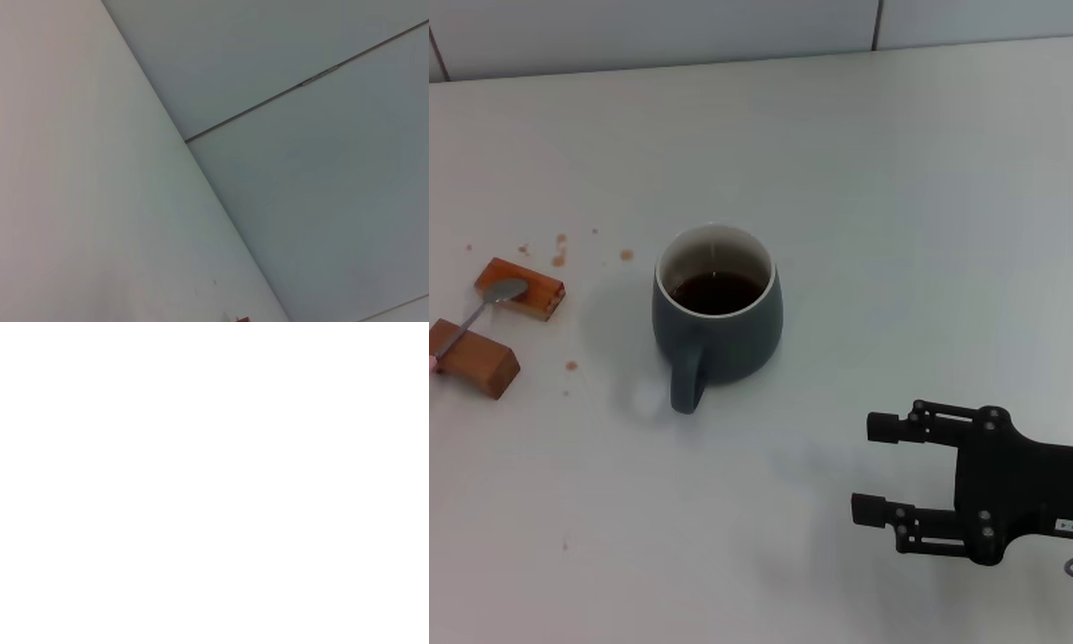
Depth-wise, which is further back, the spot at x=312, y=13 or the spot at x=159, y=249?
[A] the spot at x=312, y=13
[B] the spot at x=159, y=249
-> [A]
1 metre: is the spot at x=418, y=180 farther than that from the camera?
[A] Yes
[B] No
-> [B]
How far away does the spot at x=319, y=87 sit from the point where this was shot?
[A] 1.061 metres
[B] 0.110 metres
[C] 0.499 metres
[D] 0.234 metres
-> [C]
Does the spot at x=132, y=252 appear deeper in the image than the spot at x=351, y=188?
[A] No
[B] Yes
-> [A]
How far away from the viewer does the spot at x=280, y=258 sit?
[A] 0.602 metres
[B] 0.403 metres
-> [A]
how far is the spot at x=319, y=87 from the spot at x=280, y=258 in real life
[A] 0.255 metres
[B] 0.391 metres
-> [A]
Please estimate how far the spot at x=132, y=252 lies from the spot at x=159, y=249.
[A] 0.095 metres
[B] 0.144 metres
[C] 0.063 metres
[D] 0.042 metres
-> [D]
